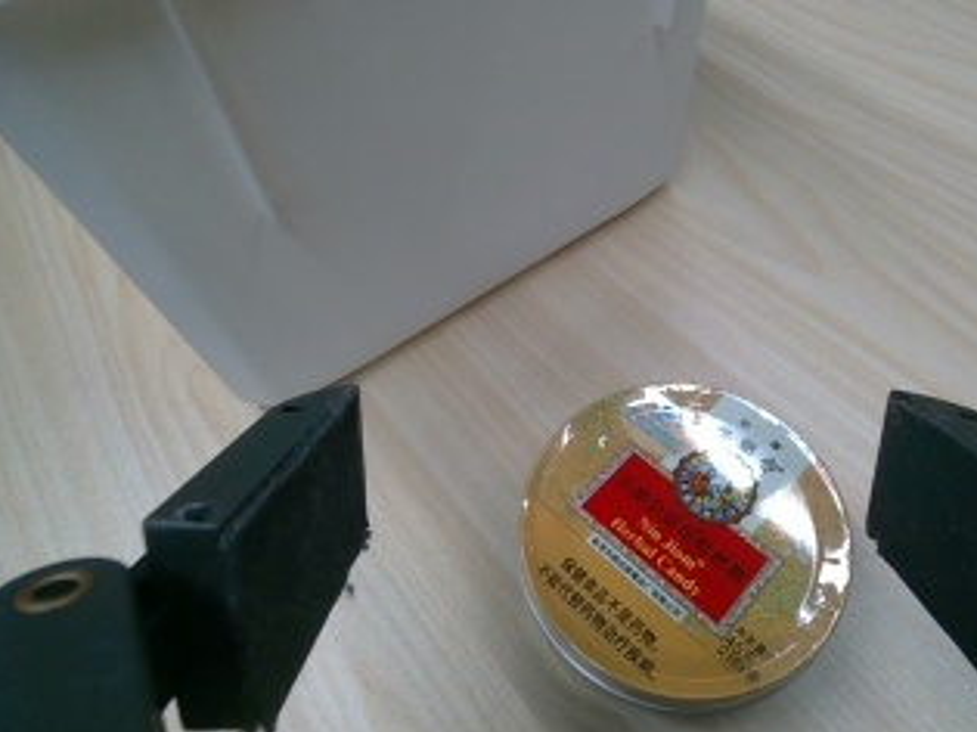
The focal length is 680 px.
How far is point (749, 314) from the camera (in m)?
0.200
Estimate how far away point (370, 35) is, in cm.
12.3
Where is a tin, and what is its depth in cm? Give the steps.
Pixel: (687, 522)
Edge pixels: (522, 547), (848, 547)
Size in pixels = 848 - 522 = 326 px
Physical size ~ 6.7 cm
Depth = focal length * physical size / size in pixels = 680 * 6.7 / 326 = 14.0 cm
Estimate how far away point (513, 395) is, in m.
0.188
